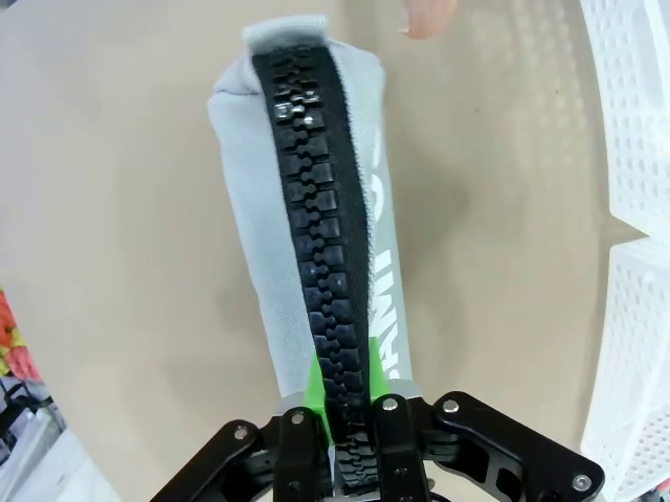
1. Which is closest to the camera between pixel (x=400, y=162) and pixel (x=263, y=174)?
Pretty sure it's pixel (x=263, y=174).
2. Is the separation between pixel (x=21, y=209) and the camera under 100 millimetres? Reply YES or NO.
NO.
3. Is pixel (x=392, y=480) more in the foreground than pixel (x=559, y=38)? Reply YES or NO.
YES.
4. Measured from the camera, is pixel (x=52, y=147) farther than pixel (x=582, y=396)? Reply YES or NO.
NO.
5. Estimate the real-world distance between pixel (x=400, y=162) and pixel (x=21, y=209). (Unit: mm)
About 251 millimetres.
